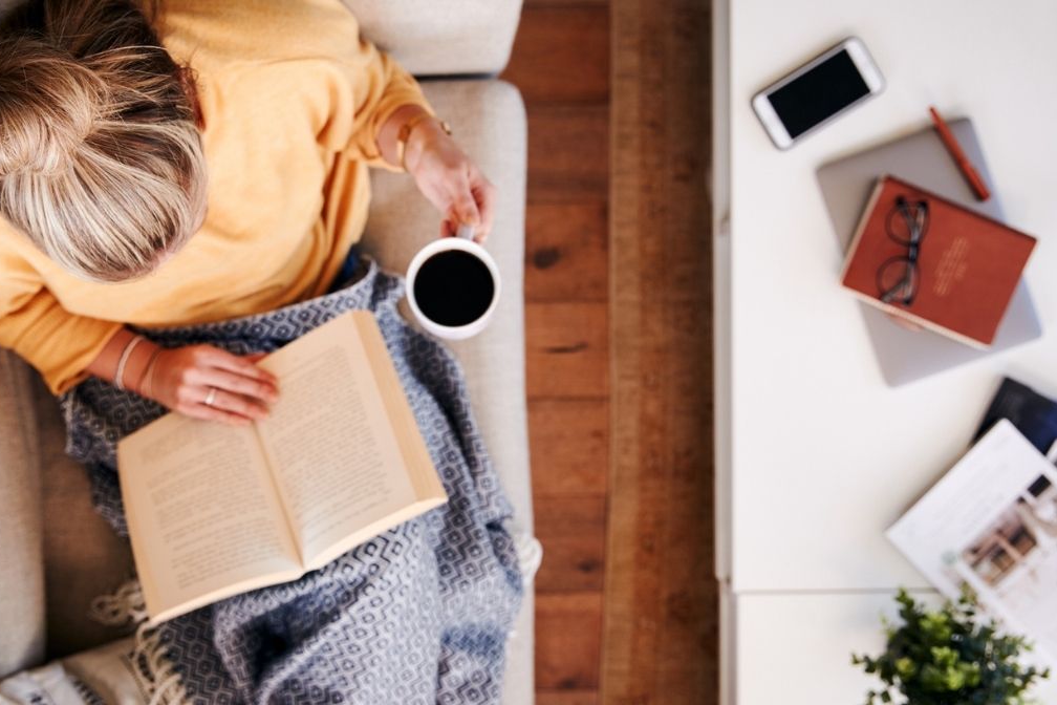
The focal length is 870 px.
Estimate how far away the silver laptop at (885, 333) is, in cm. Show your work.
Edges: (890, 139), (966, 363)
True span parallel to the image plane ≈ 26.2 cm
Apparent span = √((966 - 890)² + (363 - 139)²) = 237 px
Distance from the camera = focal length · true span / apparent span = 870 · 26.2 / 237 = 96.2 cm
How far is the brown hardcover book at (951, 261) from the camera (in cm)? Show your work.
Edges: (855, 228), (1013, 297)
True span parallel to the image plane ≈ 18.7 cm
Apparent span = √((1013 - 855)² + (297 - 228)²) = 172 px
Distance from the camera = focal length · true span / apparent span = 870 · 18.7 / 172 = 94.6 cm
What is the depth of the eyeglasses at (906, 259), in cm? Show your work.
Edges: (905, 196), (887, 304)
True span parallel to the image plane ≈ 11.8 cm
Apparent span = √((905 - 887)² + (304 - 196)²) = 109 px
Distance from the camera = focal length · true span / apparent span = 870 · 11.8 / 109 = 94.2 cm
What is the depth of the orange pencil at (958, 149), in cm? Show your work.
Edges: (930, 106), (987, 201)
True span parallel to the image plane ≈ 12.2 cm
Apparent span = √((987 - 930)² + (201 - 106)²) = 111 px
Distance from the camera = focal length · true span / apparent span = 870 · 12.2 / 111 = 95.6 cm
